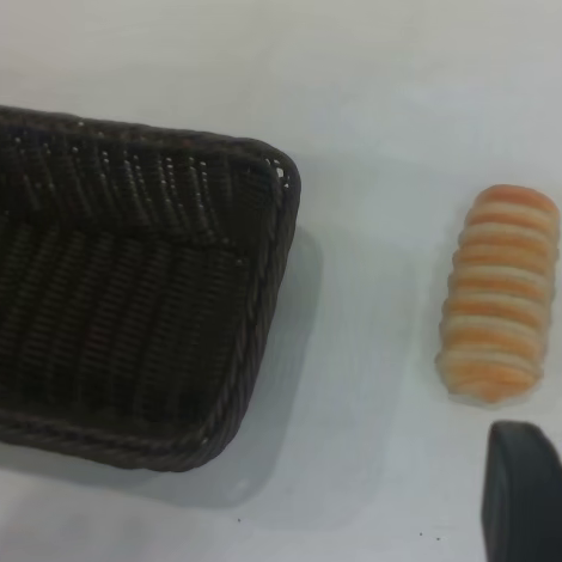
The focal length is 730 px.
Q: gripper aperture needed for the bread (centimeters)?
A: 6.2 centimetres
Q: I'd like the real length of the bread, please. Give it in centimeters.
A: 14.4 centimetres
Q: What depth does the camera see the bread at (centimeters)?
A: 43.6 centimetres
